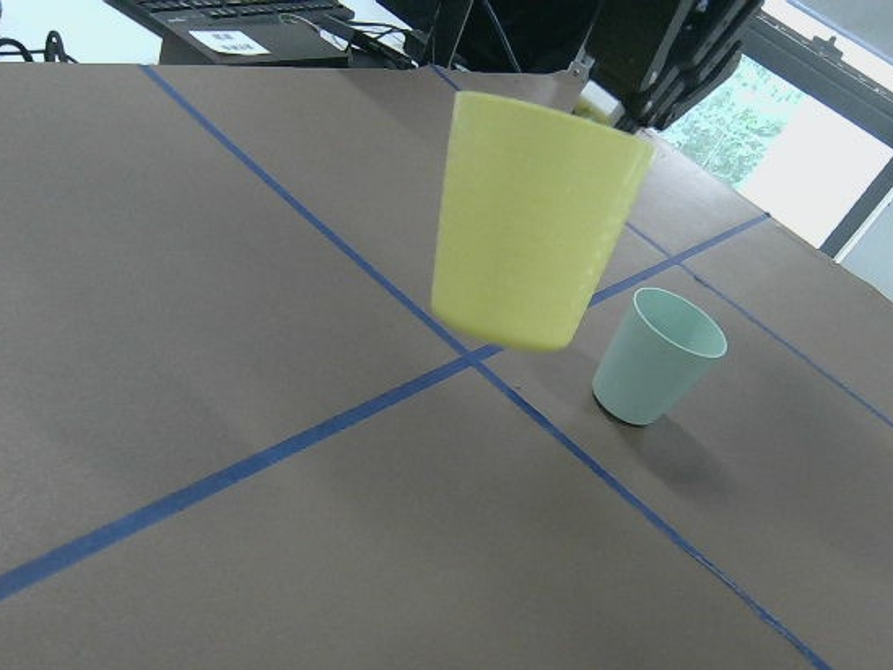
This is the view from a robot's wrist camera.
Is the breadth of the green cup seen at (666, 345) smaller than 28 millimeters? (yes/no)
no
Is the breadth of the yellow cup seen at (542, 182) smaller than 39 millimeters? (yes/no)
no
How long is the green cup seen at (666, 345) at its longest point? A rough figure will do.
101 millimeters
Given the green cup seen at (666, 345) and the yellow cup seen at (542, 182), return the one farther from the camera.
the green cup
Length of the straight line joining the yellow cup seen at (542, 182) and the green cup seen at (666, 345)? A rough figure will do.
286 millimeters
